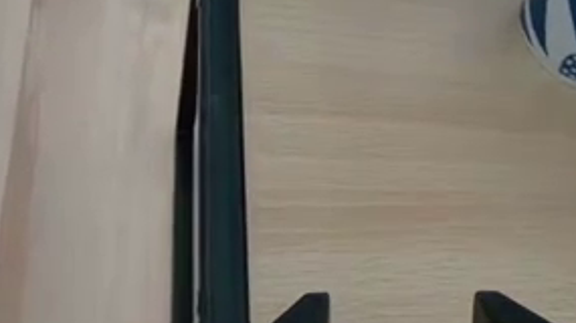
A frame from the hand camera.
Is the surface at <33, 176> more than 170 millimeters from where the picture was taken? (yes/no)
Yes
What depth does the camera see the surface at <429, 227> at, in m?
0.230 meters
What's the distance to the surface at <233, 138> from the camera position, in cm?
19.7 centimeters
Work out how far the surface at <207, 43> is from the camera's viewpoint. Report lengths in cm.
21.6 centimeters
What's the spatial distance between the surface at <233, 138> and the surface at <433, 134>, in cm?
9.3 centimeters
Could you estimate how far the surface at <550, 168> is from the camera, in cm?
25.6 centimeters
